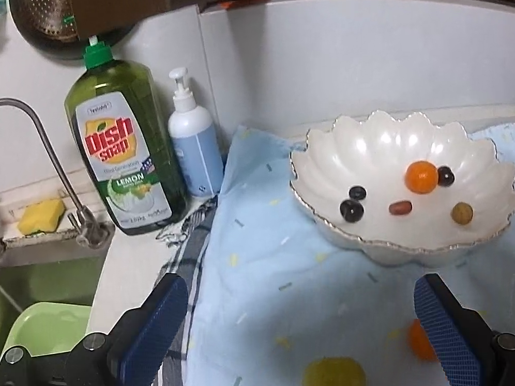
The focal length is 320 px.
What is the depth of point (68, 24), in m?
0.271
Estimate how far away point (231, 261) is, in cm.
34.0
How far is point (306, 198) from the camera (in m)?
0.359
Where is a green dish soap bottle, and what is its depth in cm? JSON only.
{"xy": [121, 144], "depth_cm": 31.6}
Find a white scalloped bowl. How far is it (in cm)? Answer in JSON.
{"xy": [485, 160], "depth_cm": 38.1}
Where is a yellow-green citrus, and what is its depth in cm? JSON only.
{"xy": [334, 384], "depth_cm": 19.3}
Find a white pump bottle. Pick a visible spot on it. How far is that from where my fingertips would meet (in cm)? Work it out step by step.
Where the fingertips would meet: at (300, 273), depth ≈ 13.1 cm
White pump bottle: at (194, 144), depth ≈ 38.0 cm
Forward = object depth - fingertip depth = 38.0 - 13.1 = 24.9 cm
Right of the fingertips ≈ -13.3 cm
Down from the fingertips ≈ -9.3 cm
Distance = sqrt(forward^2 + right^2 + down^2) = sqrt(24.9^2 + (-13.3)^2 + (-9.3)^2) = 29.7 cm
